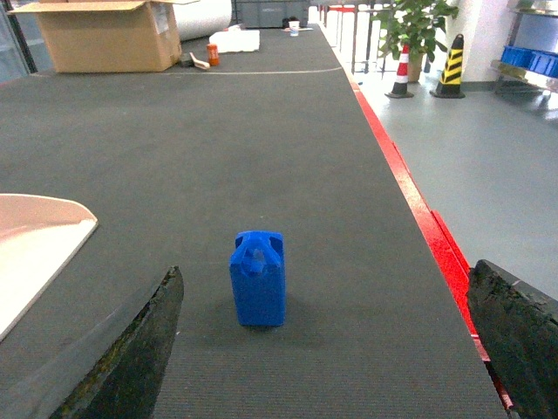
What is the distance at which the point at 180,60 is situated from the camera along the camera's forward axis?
1.45 metres

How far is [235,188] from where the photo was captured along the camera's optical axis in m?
0.58

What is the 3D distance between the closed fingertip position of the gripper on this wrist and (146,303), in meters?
0.05

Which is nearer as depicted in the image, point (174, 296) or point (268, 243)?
point (174, 296)

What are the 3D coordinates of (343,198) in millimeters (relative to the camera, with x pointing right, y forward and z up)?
(90, 545, 28)

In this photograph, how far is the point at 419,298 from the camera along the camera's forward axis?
364mm

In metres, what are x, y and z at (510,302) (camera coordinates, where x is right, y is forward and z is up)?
(0.055, 0.085, -0.021)

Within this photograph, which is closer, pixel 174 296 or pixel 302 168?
pixel 174 296

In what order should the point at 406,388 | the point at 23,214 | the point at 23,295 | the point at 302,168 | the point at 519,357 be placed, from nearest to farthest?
the point at 519,357, the point at 406,388, the point at 23,295, the point at 23,214, the point at 302,168

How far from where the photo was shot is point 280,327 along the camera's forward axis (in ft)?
1.10

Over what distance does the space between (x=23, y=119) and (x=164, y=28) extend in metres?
0.71

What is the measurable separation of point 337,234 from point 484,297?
37.3 cm

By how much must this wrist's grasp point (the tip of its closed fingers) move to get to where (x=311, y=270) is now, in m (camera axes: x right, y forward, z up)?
(0.020, 0.302, -0.039)

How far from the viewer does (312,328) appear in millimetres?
333

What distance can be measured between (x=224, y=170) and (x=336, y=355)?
422mm

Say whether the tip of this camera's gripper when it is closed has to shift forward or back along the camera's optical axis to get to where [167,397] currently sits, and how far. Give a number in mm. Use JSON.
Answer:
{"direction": "forward", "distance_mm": 181}

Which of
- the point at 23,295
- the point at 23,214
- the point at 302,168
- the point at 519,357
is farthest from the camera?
the point at 302,168

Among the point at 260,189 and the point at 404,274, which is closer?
the point at 404,274

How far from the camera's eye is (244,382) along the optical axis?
0.953 feet

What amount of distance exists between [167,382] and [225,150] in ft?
1.68

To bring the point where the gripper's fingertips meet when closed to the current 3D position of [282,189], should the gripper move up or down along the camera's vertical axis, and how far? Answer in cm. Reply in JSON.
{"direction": "up", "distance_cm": 6.7}

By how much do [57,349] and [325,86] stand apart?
102.2 cm

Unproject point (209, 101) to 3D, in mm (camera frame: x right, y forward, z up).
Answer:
(-224, 1019, 336)

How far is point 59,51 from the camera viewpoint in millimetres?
1374

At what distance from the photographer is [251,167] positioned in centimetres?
65.4

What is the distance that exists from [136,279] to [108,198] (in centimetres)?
22.6

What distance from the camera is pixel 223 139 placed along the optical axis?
776mm
